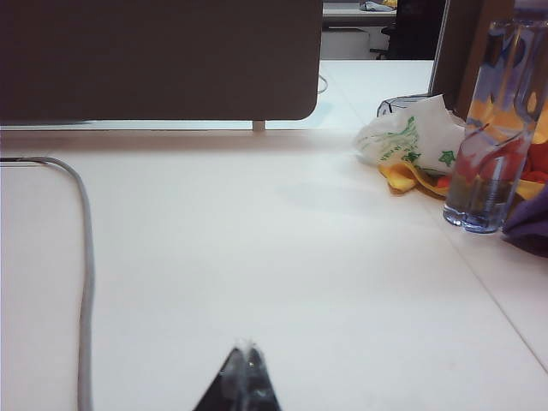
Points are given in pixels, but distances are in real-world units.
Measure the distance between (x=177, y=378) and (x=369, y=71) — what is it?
3.231 feet

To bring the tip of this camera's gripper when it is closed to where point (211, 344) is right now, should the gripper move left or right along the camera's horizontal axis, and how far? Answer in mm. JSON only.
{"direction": "left", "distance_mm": 40}

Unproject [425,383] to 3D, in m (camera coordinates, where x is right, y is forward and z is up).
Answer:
(0.095, 0.256, -0.116)

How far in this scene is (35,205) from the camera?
455 millimetres

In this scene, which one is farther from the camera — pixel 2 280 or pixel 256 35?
pixel 256 35

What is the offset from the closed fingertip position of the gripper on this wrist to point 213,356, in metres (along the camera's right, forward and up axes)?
(-0.037, 0.163, -0.062)

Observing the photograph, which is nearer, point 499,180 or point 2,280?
point 2,280

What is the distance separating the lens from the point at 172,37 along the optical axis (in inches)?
22.91

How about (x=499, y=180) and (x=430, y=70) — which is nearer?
(x=499, y=180)

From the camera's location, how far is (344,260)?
1.204ft

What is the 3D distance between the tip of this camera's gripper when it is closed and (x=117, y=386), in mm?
187

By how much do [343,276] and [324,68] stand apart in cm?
89.1

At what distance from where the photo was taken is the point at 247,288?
1.092ft

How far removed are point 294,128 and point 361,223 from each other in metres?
0.306

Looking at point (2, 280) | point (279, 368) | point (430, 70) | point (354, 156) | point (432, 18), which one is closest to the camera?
point (279, 368)

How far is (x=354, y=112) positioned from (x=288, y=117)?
16.8cm

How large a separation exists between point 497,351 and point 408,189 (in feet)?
0.793

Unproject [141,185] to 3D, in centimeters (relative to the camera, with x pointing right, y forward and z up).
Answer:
(-17.5, 49.6, 2.5)

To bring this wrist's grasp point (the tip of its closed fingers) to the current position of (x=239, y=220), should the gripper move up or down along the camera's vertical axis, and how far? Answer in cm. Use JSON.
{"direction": "up", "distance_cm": 2.8}

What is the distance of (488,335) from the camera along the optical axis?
0.952ft

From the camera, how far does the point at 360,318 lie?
0.304 m

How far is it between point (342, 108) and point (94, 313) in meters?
0.618

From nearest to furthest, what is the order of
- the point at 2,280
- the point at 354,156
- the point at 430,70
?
the point at 2,280
the point at 354,156
the point at 430,70

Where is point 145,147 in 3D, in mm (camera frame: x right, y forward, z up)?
(-207, 605, 89)

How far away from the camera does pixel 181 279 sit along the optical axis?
1.127 ft

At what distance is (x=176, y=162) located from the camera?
0.560 meters

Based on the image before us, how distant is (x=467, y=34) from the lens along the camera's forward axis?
0.581 m
